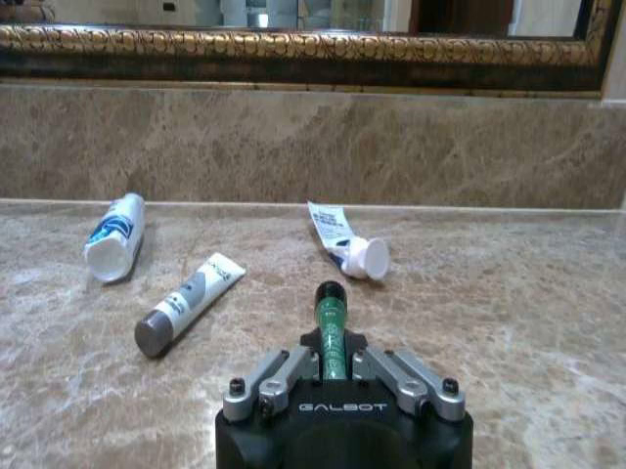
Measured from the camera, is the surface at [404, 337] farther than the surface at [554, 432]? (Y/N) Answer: Y
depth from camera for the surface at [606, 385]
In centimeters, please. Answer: 20.5
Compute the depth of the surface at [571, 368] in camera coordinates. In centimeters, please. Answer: 21.6
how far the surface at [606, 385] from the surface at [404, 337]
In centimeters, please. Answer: 12.7
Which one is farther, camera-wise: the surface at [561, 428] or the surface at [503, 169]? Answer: surface at [503, 169]
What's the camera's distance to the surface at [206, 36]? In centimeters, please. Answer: 41.1
